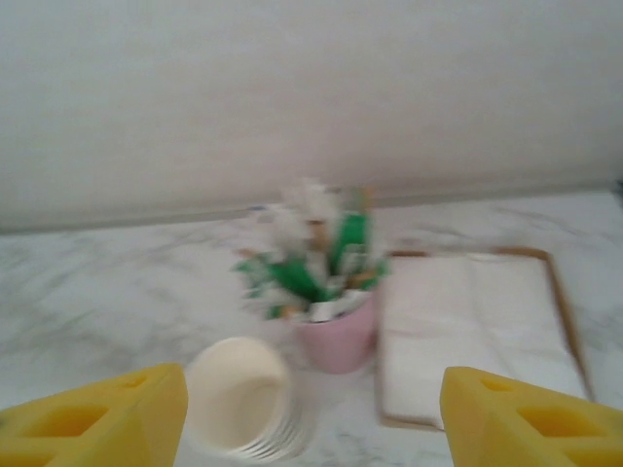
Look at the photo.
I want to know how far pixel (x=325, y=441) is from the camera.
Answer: 44.1 cm
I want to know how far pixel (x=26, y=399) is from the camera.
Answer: 53.4 cm
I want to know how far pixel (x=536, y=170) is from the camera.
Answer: 58.1 cm
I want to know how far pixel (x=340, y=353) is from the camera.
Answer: 42.5 cm
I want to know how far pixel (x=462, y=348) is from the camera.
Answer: 42.8 cm
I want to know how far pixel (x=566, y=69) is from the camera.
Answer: 44.9 cm
